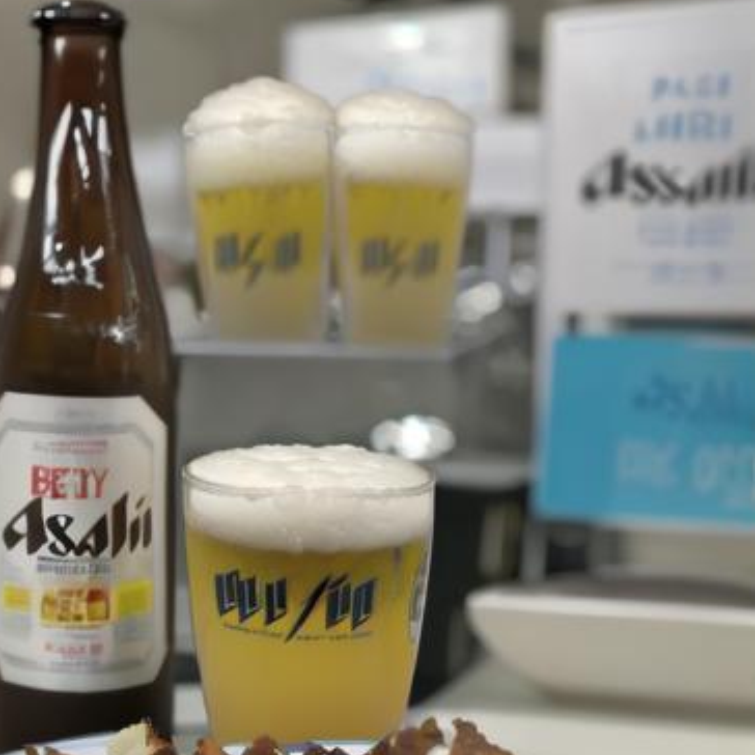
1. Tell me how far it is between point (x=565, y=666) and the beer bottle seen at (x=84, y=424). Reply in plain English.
Best guess: 25.5 cm.
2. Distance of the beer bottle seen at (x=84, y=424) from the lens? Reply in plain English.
Around 77.7 cm.
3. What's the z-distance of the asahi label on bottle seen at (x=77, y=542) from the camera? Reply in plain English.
77.7 cm or so.
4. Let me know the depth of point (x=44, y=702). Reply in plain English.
It's about 79.8 cm away.
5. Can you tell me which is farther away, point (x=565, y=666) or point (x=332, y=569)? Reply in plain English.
point (x=565, y=666)
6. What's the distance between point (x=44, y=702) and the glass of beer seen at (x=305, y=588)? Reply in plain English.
10.5 cm
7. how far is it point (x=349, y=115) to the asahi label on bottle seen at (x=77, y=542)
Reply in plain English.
That's roughly 21.1 cm.
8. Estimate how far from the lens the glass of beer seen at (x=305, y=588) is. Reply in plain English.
That's 76.4 cm.
